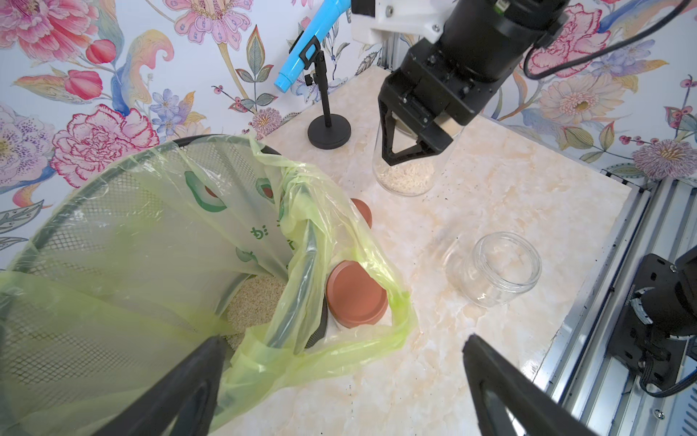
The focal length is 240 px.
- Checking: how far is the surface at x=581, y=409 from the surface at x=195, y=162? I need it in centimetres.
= 56.8
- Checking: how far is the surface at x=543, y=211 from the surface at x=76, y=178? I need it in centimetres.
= 86.2
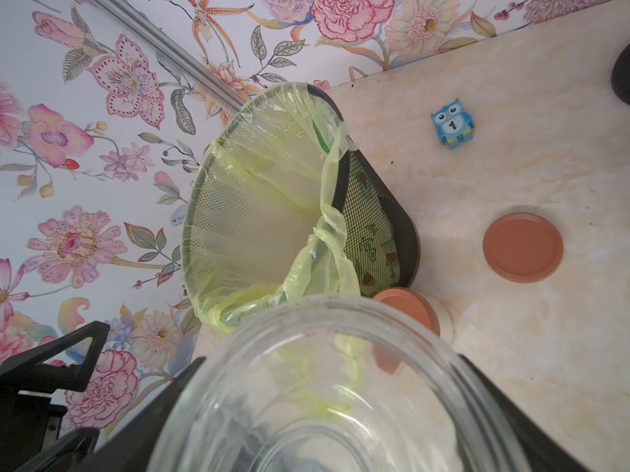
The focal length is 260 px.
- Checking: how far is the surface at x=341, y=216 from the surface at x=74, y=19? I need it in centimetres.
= 71.2
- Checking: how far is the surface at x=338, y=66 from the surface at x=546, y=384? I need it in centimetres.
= 61.2
